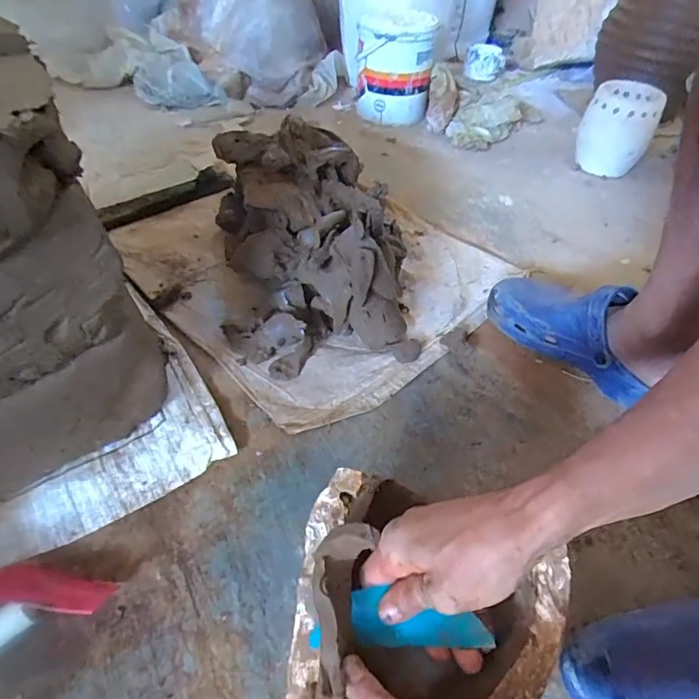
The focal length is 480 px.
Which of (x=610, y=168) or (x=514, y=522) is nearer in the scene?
(x=514, y=522)

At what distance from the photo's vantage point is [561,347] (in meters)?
0.603

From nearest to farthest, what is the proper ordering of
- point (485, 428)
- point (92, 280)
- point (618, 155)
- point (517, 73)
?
point (92, 280)
point (485, 428)
point (618, 155)
point (517, 73)

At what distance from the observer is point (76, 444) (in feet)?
1.553

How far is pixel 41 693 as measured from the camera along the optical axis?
0.370 metres

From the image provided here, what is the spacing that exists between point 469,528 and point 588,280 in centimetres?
57.5

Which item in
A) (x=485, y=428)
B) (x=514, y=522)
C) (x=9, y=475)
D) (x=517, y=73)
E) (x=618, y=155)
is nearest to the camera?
(x=514, y=522)

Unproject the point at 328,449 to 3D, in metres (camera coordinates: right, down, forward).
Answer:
(-0.022, 0.109, 0.526)

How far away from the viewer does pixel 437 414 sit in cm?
56.5

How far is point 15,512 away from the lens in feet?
1.516

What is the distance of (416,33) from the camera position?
100.2cm

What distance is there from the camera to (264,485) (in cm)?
49.6

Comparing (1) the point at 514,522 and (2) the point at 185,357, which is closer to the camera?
(1) the point at 514,522

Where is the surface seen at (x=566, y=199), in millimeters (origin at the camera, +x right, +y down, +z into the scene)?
(409, -282, 908)

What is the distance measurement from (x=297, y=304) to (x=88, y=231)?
299 millimetres

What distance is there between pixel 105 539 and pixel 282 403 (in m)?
0.221

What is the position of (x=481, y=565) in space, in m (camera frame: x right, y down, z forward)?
(0.080, 0.130, 0.286)

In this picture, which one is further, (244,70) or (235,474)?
(244,70)

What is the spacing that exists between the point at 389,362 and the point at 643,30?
40.41 inches

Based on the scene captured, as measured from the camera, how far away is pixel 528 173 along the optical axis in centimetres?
97.2

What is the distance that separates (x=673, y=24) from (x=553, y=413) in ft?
3.345

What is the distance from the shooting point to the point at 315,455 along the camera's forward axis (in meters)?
0.521

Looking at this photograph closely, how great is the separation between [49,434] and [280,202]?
370 millimetres
